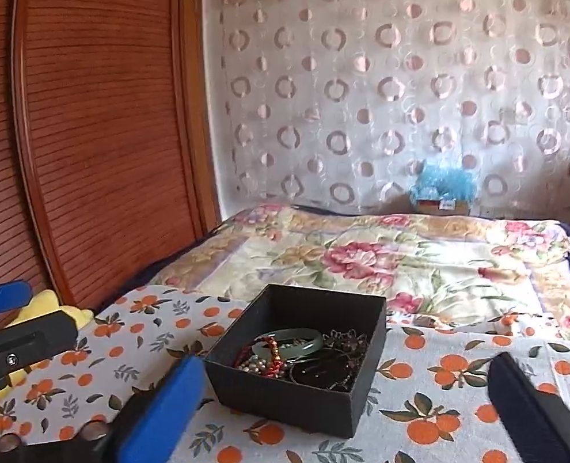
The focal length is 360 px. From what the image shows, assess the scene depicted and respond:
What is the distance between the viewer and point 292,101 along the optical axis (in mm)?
2086

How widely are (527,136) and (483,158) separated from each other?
297 millimetres

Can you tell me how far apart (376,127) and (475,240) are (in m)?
1.04

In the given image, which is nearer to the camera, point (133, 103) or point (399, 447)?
point (399, 447)

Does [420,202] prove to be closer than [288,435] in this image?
No

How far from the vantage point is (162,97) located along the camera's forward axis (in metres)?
1.21

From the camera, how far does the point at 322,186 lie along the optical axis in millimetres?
2217

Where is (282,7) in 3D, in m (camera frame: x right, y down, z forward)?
(-0.074, -1.390, 1.891)

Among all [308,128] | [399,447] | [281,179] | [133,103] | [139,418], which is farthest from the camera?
[281,179]

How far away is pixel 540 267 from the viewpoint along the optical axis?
92.0 cm

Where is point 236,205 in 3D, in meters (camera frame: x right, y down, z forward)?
(-0.342, -0.182, 2.496)

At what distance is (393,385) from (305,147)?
6.547 feet

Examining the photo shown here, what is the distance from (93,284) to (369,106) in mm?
1682

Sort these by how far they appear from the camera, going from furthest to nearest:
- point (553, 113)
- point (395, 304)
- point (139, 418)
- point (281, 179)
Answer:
1. point (281, 179)
2. point (553, 113)
3. point (395, 304)
4. point (139, 418)

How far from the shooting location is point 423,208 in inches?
70.66

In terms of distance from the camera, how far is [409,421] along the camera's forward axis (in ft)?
0.80

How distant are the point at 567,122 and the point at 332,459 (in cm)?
211.6

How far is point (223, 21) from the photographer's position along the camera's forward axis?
6.732 feet

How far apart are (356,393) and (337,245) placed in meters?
1.05

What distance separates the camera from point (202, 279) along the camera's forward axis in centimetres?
103.6

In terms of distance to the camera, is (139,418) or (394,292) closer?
(139,418)

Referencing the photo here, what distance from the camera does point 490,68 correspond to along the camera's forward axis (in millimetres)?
1572

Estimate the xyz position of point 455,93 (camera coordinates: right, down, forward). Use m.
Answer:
(0.922, -0.803, 1.721)
